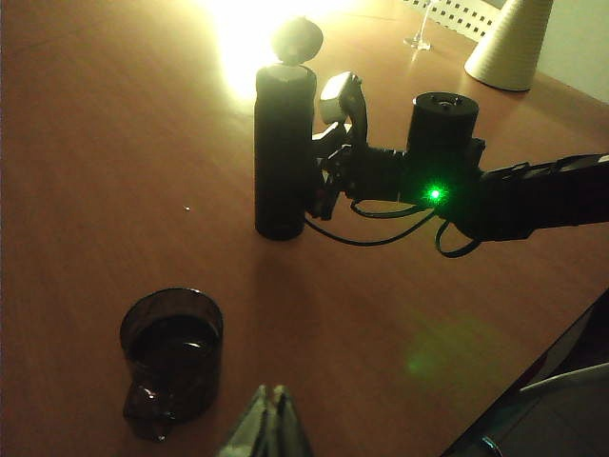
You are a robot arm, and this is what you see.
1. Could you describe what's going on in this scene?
A black robotic arm reaches in from the right across a brown tabletop, with its gripper at a dark, upright cylindrical container. A dark transparent cup sits at the lower left, and a pale cone-shaped object stands near the back edge. Bright light glares off the tabletop at the top of the view.
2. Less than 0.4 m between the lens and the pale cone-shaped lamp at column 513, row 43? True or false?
false
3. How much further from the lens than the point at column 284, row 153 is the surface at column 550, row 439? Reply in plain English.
The surface at column 550, row 439 sits deeper in the scene than the point at column 284, row 153, by 0.818 m.
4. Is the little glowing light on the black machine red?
No, it's green.
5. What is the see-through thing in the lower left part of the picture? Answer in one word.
Cup
